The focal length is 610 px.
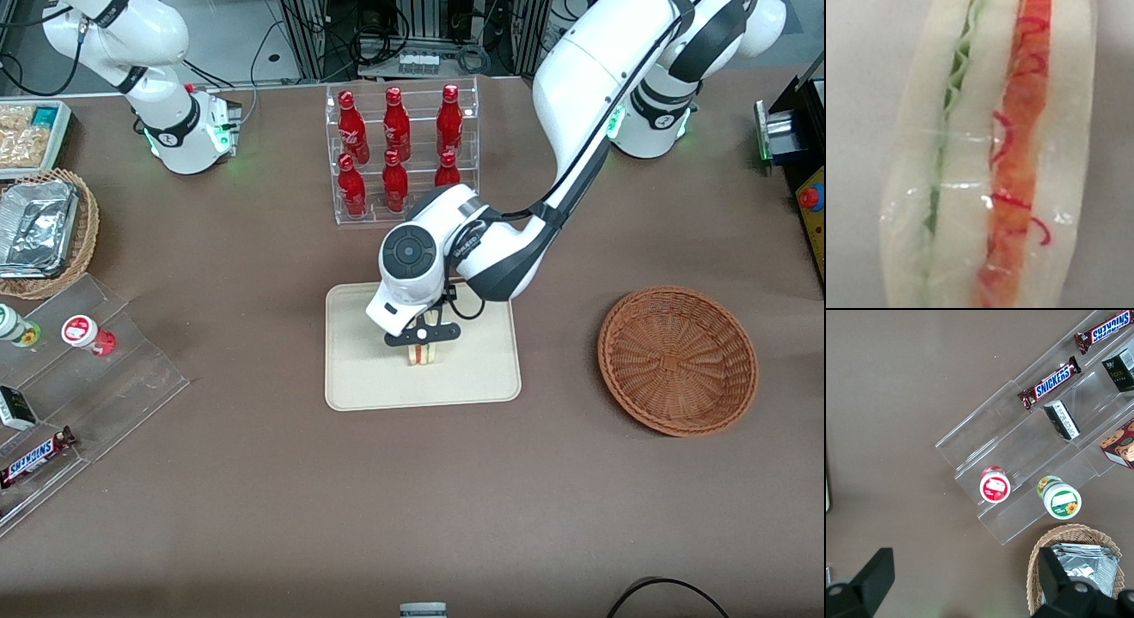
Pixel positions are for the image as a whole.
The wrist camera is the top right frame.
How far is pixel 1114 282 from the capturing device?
0.24 metres

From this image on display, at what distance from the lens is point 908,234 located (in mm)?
137

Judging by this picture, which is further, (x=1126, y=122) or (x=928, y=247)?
(x=1126, y=122)

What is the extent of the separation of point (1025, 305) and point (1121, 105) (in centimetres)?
10.6

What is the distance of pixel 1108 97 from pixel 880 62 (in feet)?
0.27

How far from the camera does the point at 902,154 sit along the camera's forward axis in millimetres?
150

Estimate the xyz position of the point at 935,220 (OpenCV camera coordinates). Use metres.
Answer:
(-0.010, 0.015, 0.138)

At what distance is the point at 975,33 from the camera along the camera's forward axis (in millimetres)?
173

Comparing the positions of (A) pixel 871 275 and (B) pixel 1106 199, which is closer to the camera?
(B) pixel 1106 199

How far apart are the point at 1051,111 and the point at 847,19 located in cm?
9.8

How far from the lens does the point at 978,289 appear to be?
0.427ft

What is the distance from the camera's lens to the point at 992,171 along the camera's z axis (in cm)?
14.3

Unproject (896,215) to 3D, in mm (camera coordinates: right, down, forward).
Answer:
(-19, 14, 141)

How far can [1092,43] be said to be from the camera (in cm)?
16.5

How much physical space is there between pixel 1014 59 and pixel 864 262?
0.12m

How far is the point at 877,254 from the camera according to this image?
9.70 inches

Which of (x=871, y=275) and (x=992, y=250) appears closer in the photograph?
(x=992, y=250)

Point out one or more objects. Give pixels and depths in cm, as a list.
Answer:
- wrapped sandwich [989, 190]: 14.0 cm
